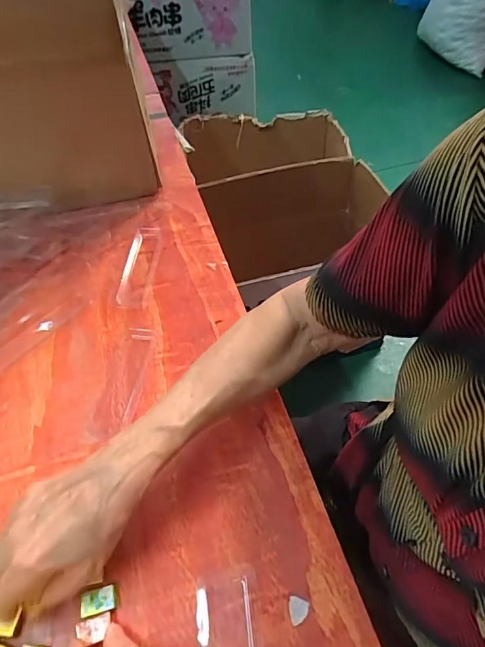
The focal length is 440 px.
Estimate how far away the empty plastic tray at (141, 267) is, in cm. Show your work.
Edge pixels: (151, 227), (128, 306)
Physical size ≈ 10.3 cm
Size in the image = sqrt((151 - 128)^2 + (306 - 227)^2) = 82 px
Depth = focal length * physical size / size in the image = 440 * 10.3 / 82 = 55.3 cm
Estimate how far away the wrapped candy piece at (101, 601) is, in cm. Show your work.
Edge pixels: (80, 606), (117, 596)
Physical size ≈ 2.9 cm
Size in the image = sqrt((117 - 80)^2 + (606 - 596)^2) = 38 px
Depth = focal length * physical size / size in the image = 440 * 2.9 / 38 = 33.6 cm
